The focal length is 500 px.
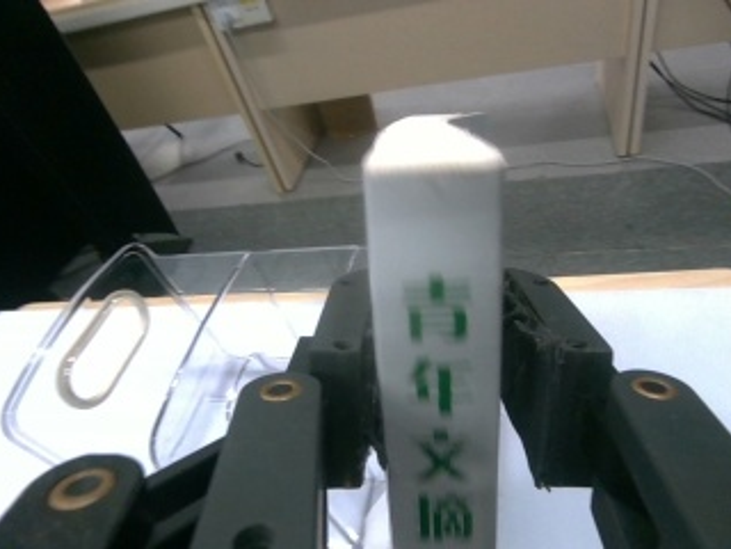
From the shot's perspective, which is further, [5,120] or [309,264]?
[5,120]

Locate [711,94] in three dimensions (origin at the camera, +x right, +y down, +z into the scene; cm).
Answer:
(117.3, -60.8, 160.4)

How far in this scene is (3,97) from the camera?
1273mm

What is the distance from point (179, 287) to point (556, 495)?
294mm

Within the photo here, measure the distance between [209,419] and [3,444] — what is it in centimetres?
20.0

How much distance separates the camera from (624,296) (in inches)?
14.98

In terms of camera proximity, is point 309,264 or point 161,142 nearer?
point 309,264

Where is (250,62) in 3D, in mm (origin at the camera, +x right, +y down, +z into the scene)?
(-347, -640, 1523)

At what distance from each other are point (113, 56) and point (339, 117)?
784mm

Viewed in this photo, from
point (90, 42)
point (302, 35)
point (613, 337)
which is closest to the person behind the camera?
point (613, 337)

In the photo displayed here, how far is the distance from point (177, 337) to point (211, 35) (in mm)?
1269

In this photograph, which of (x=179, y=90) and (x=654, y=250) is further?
(x=179, y=90)

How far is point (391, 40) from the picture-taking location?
138.3cm

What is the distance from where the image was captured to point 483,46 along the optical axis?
134.4 cm

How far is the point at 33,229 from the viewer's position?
1502 millimetres

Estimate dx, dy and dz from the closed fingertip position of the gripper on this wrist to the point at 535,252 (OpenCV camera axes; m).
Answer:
(0.445, -0.065, 1.206)

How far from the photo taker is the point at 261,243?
5.396 feet

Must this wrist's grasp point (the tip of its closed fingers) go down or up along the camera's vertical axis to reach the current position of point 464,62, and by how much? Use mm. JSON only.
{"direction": "up", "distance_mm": 605}

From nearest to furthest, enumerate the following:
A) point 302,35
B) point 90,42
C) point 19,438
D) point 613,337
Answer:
point 19,438 < point 613,337 < point 302,35 < point 90,42

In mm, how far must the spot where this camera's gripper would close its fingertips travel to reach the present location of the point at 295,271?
236

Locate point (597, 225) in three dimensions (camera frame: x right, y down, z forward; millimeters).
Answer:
(640, -135, 1332)

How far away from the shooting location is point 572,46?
1.30 meters

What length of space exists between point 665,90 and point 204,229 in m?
1.71

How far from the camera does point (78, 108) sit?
4.293ft

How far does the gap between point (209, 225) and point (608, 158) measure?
4.486 feet

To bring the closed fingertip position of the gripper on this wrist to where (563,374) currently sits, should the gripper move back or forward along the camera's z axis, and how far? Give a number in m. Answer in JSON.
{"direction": "back", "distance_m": 0.041}

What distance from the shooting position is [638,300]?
37.3 cm
